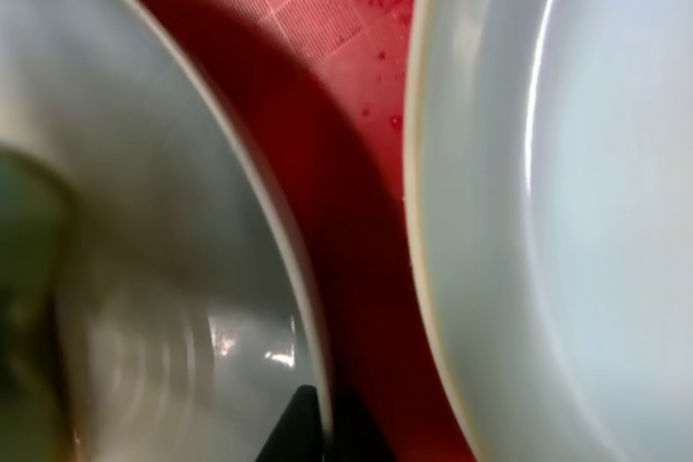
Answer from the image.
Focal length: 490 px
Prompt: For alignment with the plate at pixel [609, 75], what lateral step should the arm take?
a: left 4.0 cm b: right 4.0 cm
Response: b

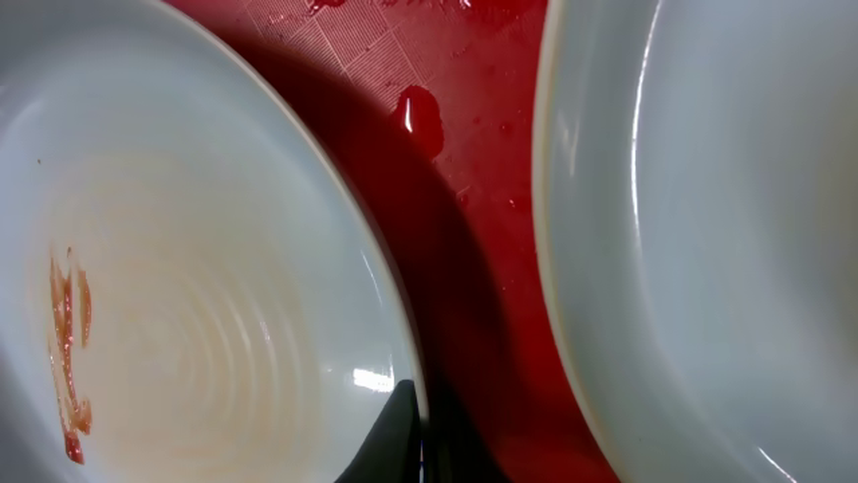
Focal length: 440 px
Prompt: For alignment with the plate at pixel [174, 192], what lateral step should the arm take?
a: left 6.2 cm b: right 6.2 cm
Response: a

